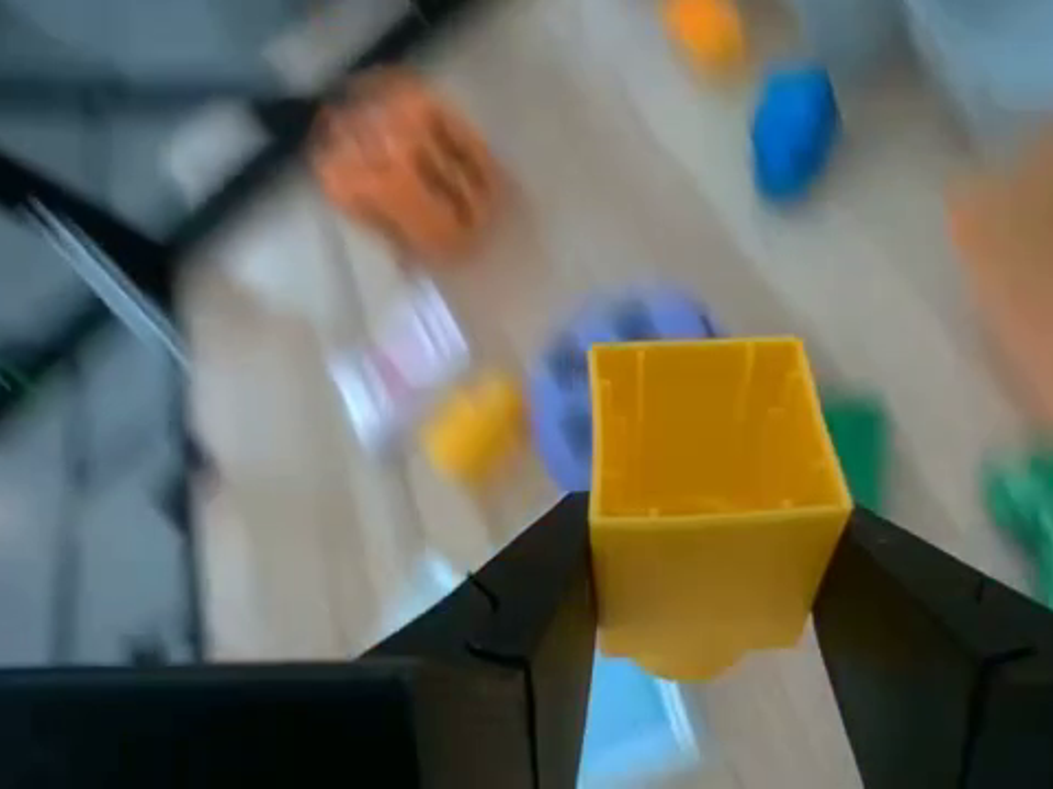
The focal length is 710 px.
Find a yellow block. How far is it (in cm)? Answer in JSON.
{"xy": [738, 402], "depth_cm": 10.6}
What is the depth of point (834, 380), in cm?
32.3
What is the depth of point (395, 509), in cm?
42.1
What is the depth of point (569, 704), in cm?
7.7
